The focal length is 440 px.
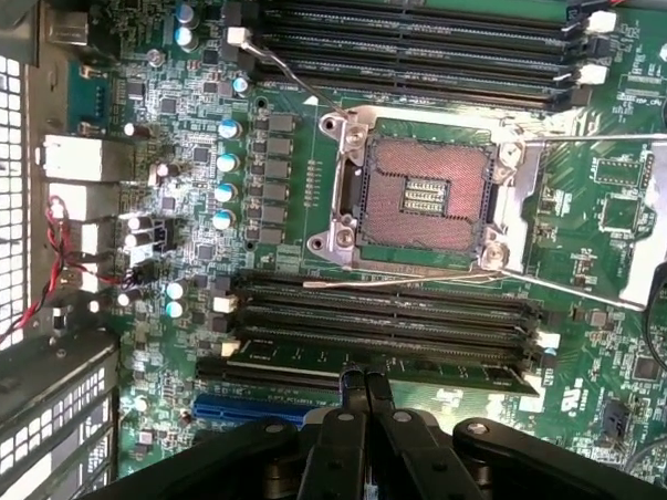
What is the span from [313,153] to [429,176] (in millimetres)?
54

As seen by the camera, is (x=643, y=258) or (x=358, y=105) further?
(x=358, y=105)

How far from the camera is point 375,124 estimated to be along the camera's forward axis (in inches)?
7.80

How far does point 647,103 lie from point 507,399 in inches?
6.00

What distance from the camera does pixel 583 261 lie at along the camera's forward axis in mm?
205

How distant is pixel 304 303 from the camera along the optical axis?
0.21 m

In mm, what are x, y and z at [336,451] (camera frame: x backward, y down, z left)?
(-88, 41, -1)

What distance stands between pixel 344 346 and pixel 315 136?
0.10 meters

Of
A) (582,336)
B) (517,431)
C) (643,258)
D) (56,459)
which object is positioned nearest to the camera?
(517,431)

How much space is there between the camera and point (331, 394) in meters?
0.22

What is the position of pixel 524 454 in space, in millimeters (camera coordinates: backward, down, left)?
(-89, 42, -39)

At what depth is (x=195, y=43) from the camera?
19.4cm

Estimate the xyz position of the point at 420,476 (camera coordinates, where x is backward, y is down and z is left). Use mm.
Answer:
(-79, 41, -16)

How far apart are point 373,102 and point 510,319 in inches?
4.76

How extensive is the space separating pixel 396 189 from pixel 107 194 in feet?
0.43

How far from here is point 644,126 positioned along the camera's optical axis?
0.19 metres

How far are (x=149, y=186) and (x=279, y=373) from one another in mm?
108

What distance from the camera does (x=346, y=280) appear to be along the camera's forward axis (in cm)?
20.8

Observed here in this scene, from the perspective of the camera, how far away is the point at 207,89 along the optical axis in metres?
0.20

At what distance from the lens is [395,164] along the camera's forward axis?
0.20m

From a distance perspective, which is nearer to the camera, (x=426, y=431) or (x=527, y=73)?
(x=426, y=431)

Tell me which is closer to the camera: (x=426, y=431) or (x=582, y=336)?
(x=426, y=431)

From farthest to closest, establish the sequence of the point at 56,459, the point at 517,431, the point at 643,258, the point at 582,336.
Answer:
the point at 582,336 > the point at 56,459 > the point at 643,258 > the point at 517,431
